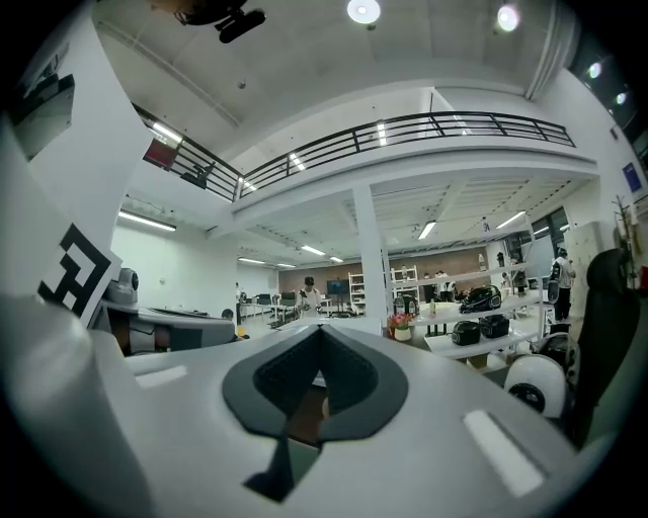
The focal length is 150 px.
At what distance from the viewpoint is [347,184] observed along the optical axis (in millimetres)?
1672

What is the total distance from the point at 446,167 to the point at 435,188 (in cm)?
90.3

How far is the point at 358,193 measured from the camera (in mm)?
1512

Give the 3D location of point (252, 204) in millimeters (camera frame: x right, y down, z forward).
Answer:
(-1071, -761, 2152)

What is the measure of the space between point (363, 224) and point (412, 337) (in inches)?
40.92

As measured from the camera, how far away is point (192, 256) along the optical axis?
283.1 centimetres

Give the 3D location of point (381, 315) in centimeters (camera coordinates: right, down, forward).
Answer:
(50.2, 52.2, 121.8)

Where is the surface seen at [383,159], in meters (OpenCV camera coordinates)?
(0.662, -1.048, 1.454)

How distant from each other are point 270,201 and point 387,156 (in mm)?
1632

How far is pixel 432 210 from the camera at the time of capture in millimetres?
2670

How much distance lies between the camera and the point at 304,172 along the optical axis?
5.812 feet

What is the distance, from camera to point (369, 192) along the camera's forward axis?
4.836 ft

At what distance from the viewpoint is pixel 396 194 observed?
2281 mm

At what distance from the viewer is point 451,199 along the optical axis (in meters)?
1.96

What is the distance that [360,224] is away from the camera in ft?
4.72
